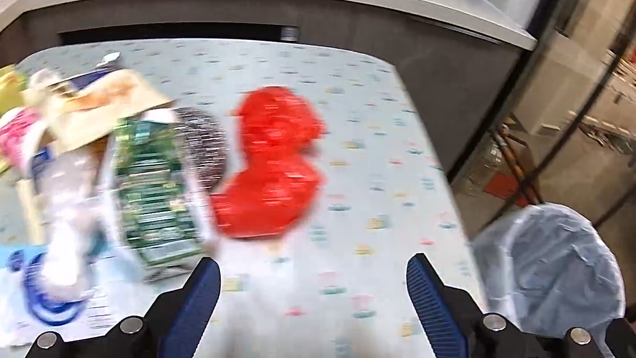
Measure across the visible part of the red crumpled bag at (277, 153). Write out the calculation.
Actual span ≈ 13.0 cm
Opposite edges: (252, 239), (295, 93)
Apparent span = sqrt((295 - 252)^2 + (239 - 93)^2) = 152 px
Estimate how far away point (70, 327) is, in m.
0.17
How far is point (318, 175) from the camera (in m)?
0.25
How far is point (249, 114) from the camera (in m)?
0.27
